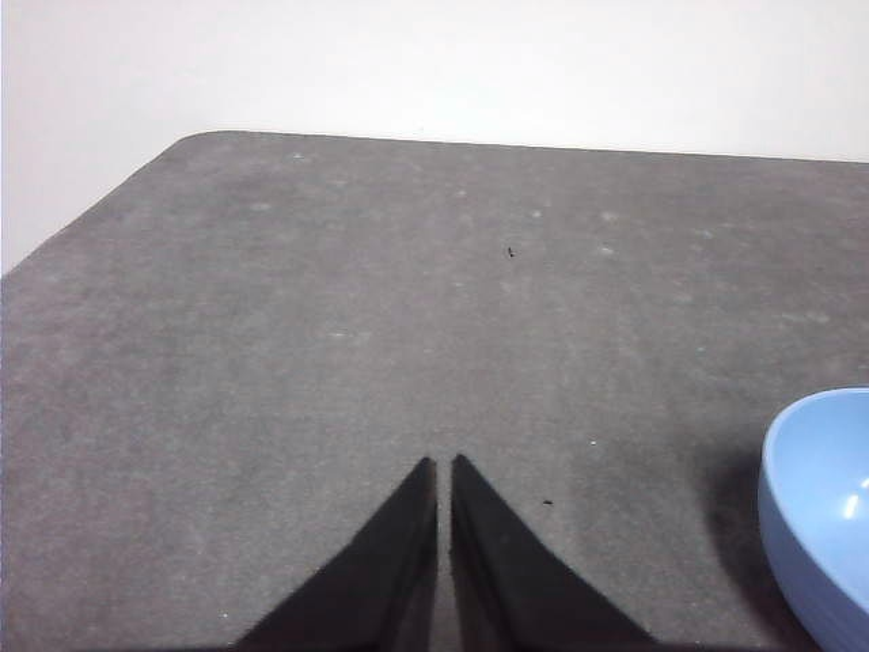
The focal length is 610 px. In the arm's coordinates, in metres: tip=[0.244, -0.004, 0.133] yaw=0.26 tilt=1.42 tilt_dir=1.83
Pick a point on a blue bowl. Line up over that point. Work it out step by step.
Blue bowl: at (822, 504)
Where the gripper would land: below the image
Offset right in the image ≈ 0.161 m
Offset up in the image ≈ 0.098 m
Image right, in the arm's axes = (cos(yaw), sin(yaw)) = (cos(0.26), sin(0.26)) = (0.966, 0.257)
Image up, in the arm's axes = (-sin(yaw), cos(yaw)) = (-0.257, 0.966)
Move = offset right × image right + offset up × image up = 0.161 × (0.966, 0.257) + 0.098 × (-0.257, 0.966) = (0.130, 0.136) m
Goal = tip + move = (0.244, -0.004) + (0.130, 0.136) = (0.374, 0.132) m
Distance to move = √(0.130² + 0.136²) = 0.188 m
Lined up to begin with (within 0.02 m)? 0.188 ≥ 0.02, so no
